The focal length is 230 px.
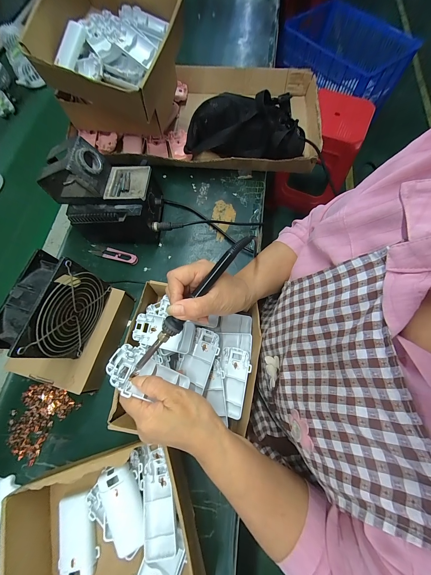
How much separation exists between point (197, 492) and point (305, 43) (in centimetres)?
210.4

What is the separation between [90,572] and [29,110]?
988 millimetres

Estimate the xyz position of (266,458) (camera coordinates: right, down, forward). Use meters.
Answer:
(0.062, 0.209, 0.278)

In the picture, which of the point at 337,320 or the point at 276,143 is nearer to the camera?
the point at 337,320

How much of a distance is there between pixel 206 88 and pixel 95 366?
73.7cm

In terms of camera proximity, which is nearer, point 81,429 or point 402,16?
point 81,429

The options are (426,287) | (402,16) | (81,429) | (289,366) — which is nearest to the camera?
(426,287)

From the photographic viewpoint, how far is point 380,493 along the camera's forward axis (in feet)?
0.55

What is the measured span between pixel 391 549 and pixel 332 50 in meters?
2.03

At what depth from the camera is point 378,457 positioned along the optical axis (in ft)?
0.58

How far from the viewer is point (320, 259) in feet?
0.93

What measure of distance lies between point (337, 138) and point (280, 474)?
1117mm

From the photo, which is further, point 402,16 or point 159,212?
point 402,16

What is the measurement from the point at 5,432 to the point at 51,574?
0.638 ft

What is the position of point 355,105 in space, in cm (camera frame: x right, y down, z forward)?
(59.8, -77.5, 97.3)

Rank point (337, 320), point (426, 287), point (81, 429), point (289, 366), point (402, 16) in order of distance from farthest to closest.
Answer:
point (402, 16)
point (81, 429)
point (289, 366)
point (337, 320)
point (426, 287)

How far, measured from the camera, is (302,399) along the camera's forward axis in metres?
0.25

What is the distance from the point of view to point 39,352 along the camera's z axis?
26.9 centimetres

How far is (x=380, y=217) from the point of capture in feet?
0.72

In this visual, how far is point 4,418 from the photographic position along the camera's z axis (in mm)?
359

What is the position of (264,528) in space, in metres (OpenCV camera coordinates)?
(0.052, 0.257, 0.243)

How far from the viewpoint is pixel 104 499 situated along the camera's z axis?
0.29 metres

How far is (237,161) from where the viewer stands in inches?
19.17
